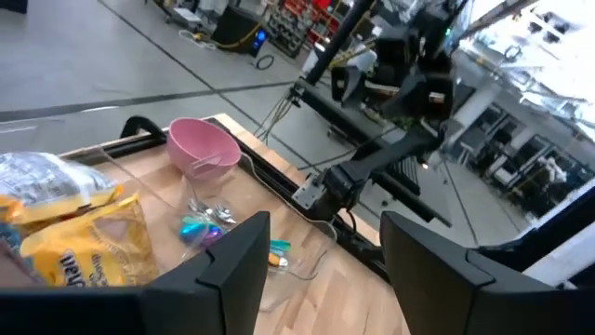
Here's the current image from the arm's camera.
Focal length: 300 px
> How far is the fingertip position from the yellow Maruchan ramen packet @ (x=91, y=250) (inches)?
About 11.4 in.
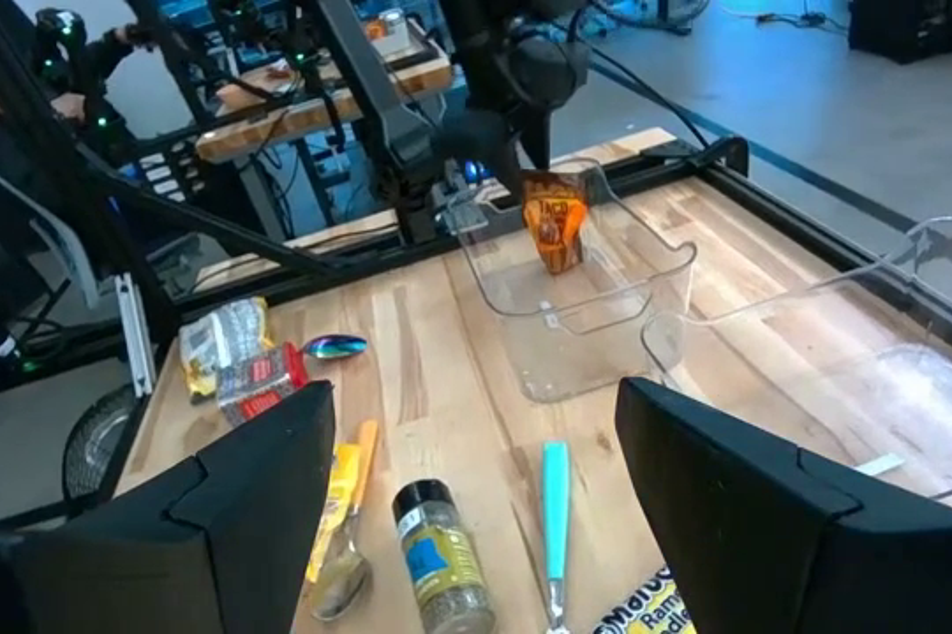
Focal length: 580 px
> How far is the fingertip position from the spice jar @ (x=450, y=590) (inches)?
About 10.8 in.
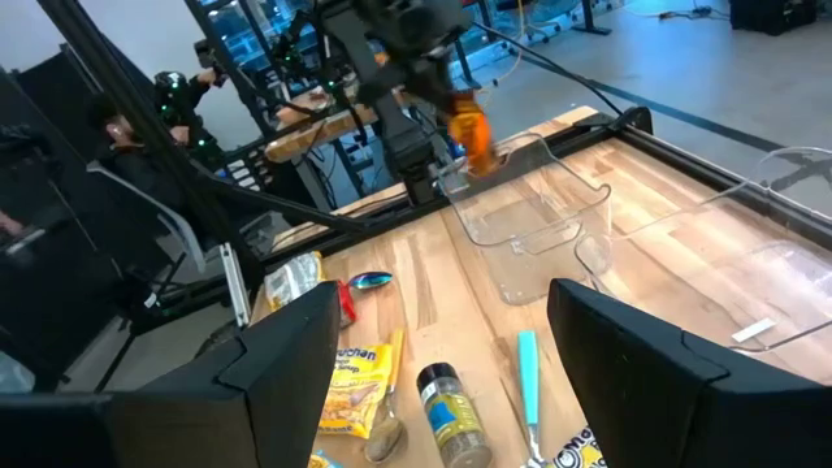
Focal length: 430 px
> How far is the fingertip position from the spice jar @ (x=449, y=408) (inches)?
About 12.6 in.
